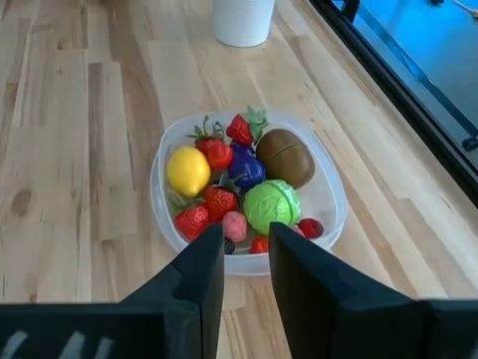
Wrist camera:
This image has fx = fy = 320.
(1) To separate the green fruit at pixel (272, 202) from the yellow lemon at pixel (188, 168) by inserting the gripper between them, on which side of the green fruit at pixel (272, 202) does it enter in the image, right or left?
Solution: Left
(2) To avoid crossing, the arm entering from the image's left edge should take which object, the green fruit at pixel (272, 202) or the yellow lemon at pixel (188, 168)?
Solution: The yellow lemon
